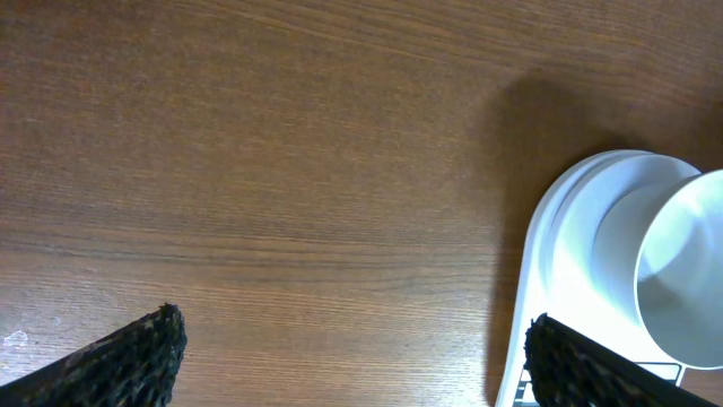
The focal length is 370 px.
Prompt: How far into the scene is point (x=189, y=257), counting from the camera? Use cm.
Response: 24.6cm

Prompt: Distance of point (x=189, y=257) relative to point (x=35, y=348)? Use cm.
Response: 11.2cm

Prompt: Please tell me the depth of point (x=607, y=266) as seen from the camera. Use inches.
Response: 8.9in

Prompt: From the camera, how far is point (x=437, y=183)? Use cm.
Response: 26.9cm

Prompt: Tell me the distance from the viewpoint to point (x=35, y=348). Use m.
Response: 0.236m

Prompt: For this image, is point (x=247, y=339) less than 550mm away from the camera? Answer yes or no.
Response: Yes

